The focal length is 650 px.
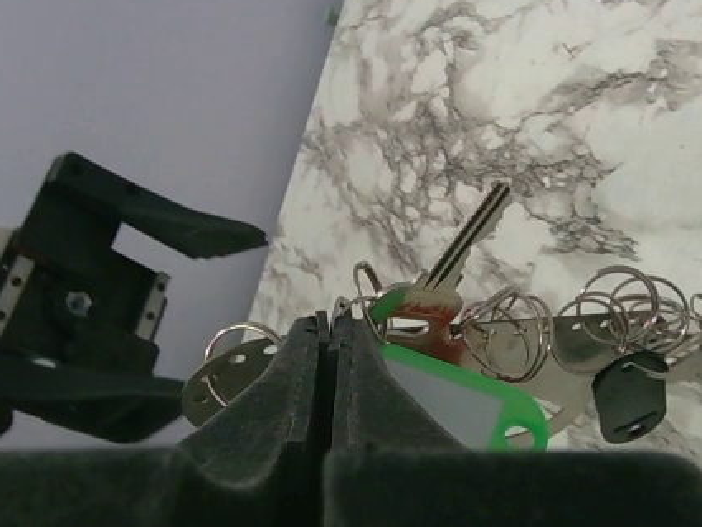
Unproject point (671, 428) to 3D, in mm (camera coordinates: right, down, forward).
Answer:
(153, 79, 306)

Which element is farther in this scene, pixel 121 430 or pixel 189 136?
pixel 189 136

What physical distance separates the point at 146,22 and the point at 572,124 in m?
0.568

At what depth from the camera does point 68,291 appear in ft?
1.206

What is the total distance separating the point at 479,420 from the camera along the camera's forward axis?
160 mm

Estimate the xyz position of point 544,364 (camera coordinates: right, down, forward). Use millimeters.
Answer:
(55, 29, 185)

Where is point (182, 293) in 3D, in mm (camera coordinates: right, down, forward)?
(-232, 41, 899)

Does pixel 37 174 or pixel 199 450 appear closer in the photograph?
pixel 199 450

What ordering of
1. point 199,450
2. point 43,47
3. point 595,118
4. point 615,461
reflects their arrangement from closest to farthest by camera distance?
1. point 615,461
2. point 199,450
3. point 595,118
4. point 43,47

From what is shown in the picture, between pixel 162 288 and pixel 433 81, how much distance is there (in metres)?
0.299

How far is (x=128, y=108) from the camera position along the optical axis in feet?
2.601

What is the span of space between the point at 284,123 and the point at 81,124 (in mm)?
253

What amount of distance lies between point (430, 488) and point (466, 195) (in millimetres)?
467

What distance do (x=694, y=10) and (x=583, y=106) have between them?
3.19 inches

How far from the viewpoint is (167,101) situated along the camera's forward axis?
807mm

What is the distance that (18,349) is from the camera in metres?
0.346

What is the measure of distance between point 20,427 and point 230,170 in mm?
443

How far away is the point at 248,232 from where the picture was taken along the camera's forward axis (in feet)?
1.181

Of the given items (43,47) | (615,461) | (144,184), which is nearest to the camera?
(615,461)

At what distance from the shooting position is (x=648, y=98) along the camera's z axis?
352mm

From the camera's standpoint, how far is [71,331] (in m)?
0.365

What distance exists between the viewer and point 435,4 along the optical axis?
582mm

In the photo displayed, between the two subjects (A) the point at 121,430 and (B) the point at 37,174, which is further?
(B) the point at 37,174
